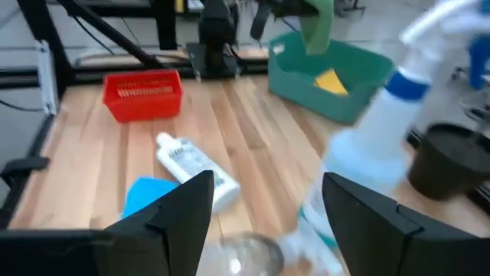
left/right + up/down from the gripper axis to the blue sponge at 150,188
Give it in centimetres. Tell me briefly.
It's 15.5 cm to the left and 14.7 cm down.
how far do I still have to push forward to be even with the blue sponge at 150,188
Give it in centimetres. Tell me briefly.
Approximately 23.3 cm.
